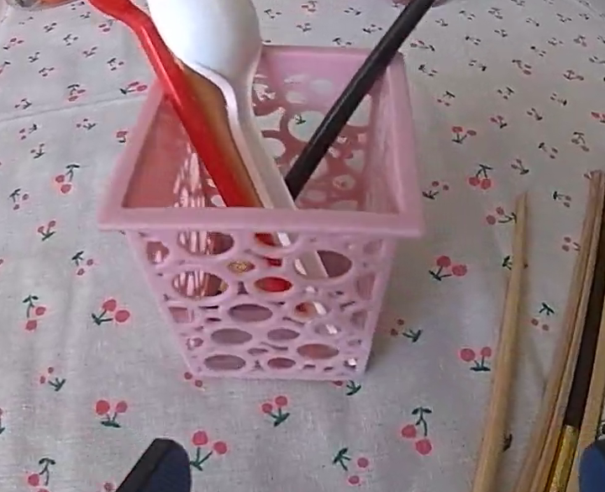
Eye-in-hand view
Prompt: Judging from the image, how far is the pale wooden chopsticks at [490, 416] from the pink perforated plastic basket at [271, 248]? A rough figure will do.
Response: 11 cm

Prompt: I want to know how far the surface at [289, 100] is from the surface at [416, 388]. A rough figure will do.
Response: 12 cm

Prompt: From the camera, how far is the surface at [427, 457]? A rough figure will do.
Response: 18 cm

